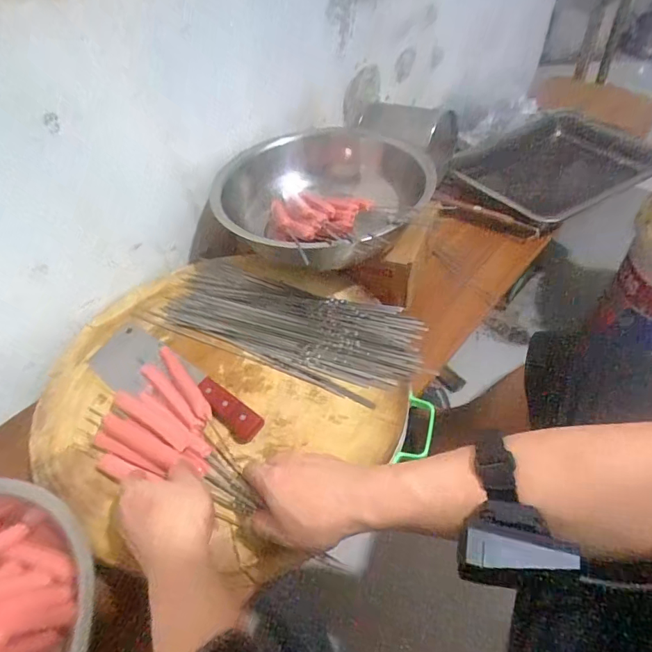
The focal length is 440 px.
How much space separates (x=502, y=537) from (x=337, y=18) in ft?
2.491

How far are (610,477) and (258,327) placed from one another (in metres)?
0.434

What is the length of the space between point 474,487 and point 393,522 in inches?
2.59

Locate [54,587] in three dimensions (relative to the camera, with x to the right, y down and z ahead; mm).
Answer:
(-286, 276, 465)

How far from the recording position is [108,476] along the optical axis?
47.4 centimetres

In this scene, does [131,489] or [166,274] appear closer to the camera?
[131,489]

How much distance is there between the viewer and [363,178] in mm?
746

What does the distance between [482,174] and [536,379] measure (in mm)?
523

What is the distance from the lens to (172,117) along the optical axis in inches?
23.94

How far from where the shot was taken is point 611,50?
210.5 cm

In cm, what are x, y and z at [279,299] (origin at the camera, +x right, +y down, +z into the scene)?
(-6.7, -3.7, 63.5)

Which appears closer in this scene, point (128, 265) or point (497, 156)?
point (128, 265)

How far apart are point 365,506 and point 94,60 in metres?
0.558

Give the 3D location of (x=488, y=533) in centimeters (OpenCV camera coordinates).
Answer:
(10.4, 13.3, 28.4)

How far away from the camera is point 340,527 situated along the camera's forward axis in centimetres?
34.3

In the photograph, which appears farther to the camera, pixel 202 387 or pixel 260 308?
pixel 260 308

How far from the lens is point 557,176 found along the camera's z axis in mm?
1167

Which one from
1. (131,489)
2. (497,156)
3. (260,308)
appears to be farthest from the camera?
(497,156)

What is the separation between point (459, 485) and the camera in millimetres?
321

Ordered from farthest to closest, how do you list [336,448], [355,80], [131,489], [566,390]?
[566,390], [355,80], [336,448], [131,489]

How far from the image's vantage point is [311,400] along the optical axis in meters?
0.529

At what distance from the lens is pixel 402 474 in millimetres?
350

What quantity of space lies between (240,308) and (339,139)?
1.116ft
